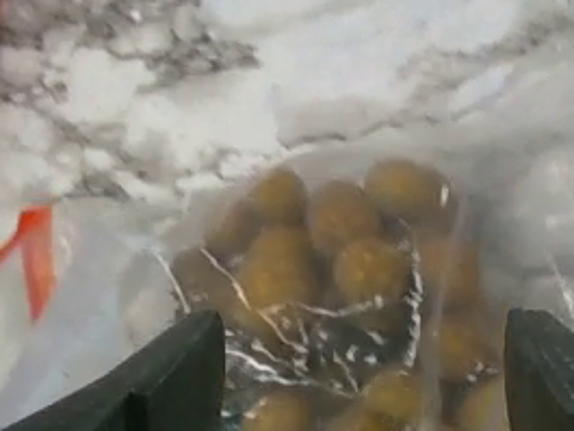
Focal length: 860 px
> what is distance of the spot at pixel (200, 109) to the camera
Looks like 15.3 inches.
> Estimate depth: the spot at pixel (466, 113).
I'd estimate 12.3 inches.
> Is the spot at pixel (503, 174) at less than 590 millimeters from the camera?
Yes.
